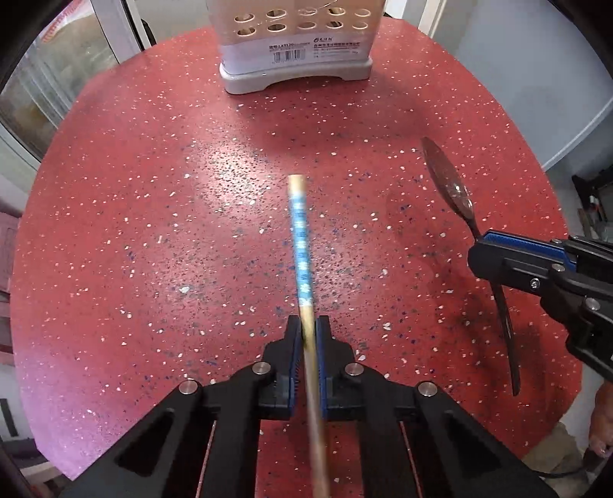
Looking at this photo, what's the depth of the wooden chopstick @ x=302, y=245? [cm] Round it. Tell me briefly. That's 14 cm.
Would point x=210, y=87 be farther from the viewpoint than point x=277, y=214? yes
camera to point x=424, y=86 distance pls
[cm] Round it. Tell me briefly. That's 19 cm.
Can you tell me whether point x=449, y=282 or point x=436, y=410 is closer to the camera? Tell me briefly. Point x=436, y=410 is closest.
